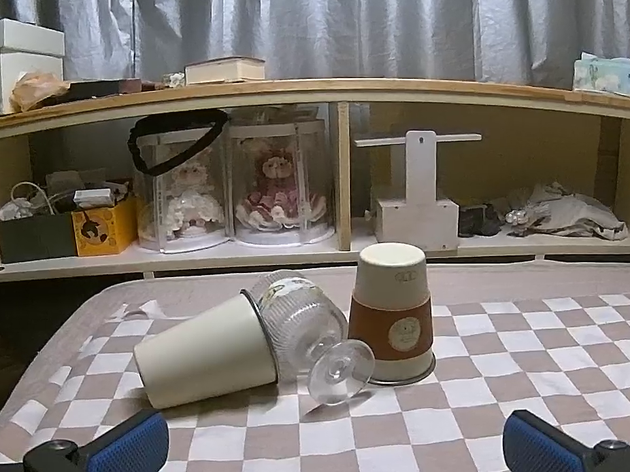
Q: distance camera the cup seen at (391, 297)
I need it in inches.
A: 16.2 in
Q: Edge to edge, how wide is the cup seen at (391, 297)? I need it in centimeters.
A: 6.9 cm
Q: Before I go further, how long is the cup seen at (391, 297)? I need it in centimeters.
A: 12.2 cm
